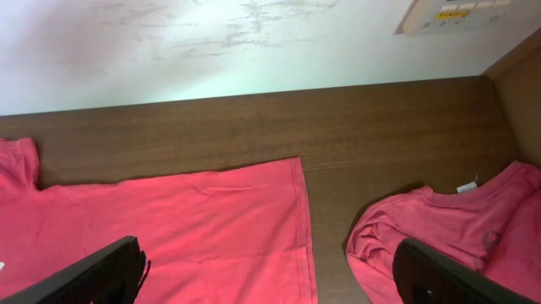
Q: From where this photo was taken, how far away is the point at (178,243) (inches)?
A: 16.0 inches
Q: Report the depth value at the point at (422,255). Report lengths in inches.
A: 3.2 inches
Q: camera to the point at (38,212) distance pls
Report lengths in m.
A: 0.418 metres
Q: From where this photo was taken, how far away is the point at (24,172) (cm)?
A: 43.3 centimetres
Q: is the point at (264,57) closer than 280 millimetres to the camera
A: no
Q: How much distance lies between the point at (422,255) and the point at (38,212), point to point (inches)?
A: 20.7 inches
